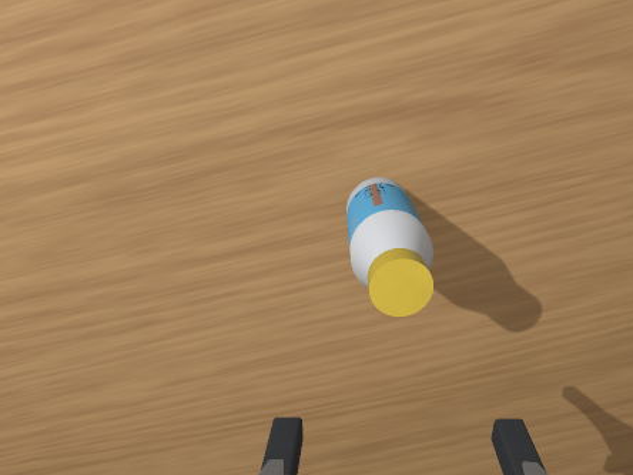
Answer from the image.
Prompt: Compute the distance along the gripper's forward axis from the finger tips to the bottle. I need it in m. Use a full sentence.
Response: The gripper's remaining advance to be level with the bottle is 0.111 metres.

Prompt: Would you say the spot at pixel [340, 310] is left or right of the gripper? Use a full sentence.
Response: In the photo, the spot at pixel [340, 310] is found to the left of the gripper.

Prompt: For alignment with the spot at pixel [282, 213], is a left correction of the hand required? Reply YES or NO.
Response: YES

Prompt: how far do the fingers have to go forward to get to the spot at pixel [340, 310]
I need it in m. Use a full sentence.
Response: Only counting the approach direction, the spot at pixel [340, 310] is forward of the fingertip plane by 0.217 metres.

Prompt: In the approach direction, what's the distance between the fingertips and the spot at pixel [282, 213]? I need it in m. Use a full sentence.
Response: The forward offset of the spot at pixel [282, 213] from the gripper's fingertips along the tool axis is 0.214 metres.

